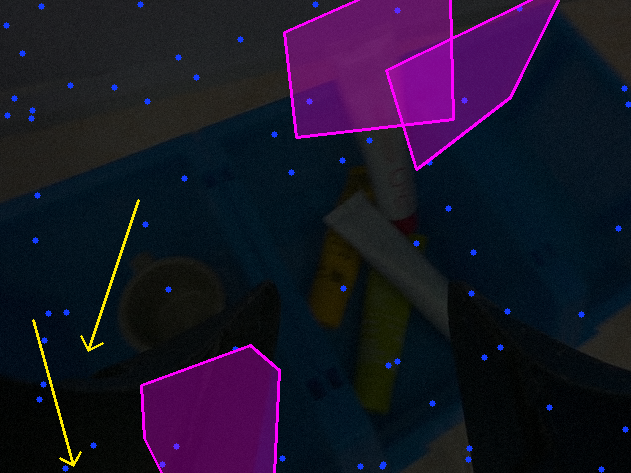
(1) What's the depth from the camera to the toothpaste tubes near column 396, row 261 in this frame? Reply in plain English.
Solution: Around 12.4 in.
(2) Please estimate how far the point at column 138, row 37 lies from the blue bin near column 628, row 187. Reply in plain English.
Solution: Looks like 17.6 in.
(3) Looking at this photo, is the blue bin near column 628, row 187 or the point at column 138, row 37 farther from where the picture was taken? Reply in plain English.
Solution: That's the point at column 138, row 37.
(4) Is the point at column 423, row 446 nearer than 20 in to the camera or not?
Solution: yes
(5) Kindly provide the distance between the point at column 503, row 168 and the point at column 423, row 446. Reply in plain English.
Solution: roughly 10.4 in
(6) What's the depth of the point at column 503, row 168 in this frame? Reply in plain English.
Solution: 15.5 in or so.
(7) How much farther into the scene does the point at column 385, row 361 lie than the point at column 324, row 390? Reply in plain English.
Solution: The point at column 385, row 361 is 3.3 in farther back.
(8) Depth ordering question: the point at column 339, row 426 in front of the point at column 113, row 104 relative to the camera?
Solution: yes
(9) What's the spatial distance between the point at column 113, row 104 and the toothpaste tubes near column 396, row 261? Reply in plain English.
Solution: Estimated: 12.1 in.
